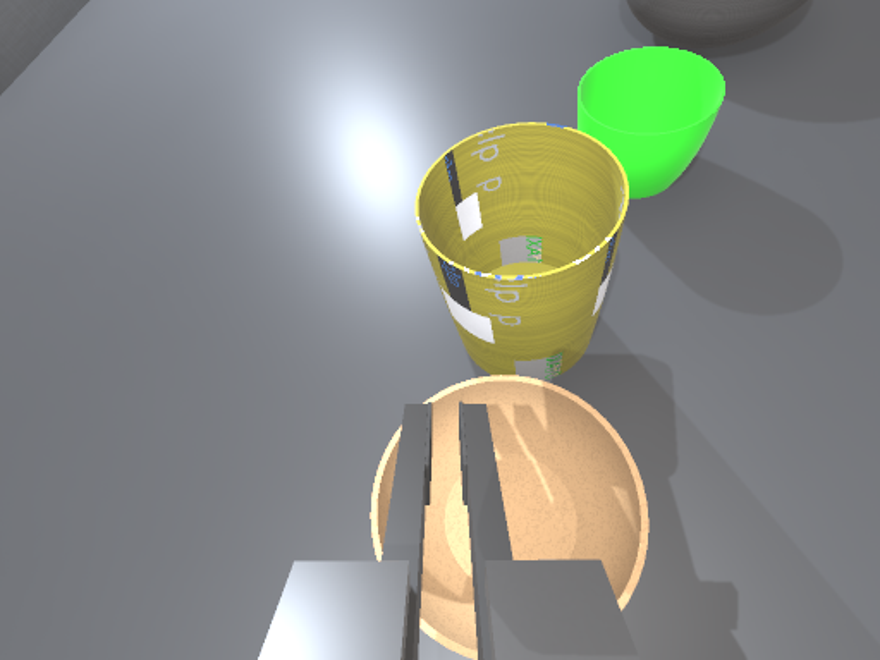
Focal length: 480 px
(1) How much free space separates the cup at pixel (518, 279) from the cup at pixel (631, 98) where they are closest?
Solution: 56 mm
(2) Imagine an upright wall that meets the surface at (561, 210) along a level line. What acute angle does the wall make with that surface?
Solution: 2°
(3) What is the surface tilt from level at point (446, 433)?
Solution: 66°
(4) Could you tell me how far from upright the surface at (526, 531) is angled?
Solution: 90°
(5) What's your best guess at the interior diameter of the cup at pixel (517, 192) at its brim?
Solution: 75 mm
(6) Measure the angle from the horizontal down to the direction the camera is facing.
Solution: 59°
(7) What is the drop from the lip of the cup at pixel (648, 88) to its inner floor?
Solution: 51 mm
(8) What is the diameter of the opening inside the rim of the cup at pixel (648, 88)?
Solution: 70 mm
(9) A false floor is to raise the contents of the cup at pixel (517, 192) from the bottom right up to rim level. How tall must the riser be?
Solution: 87 mm
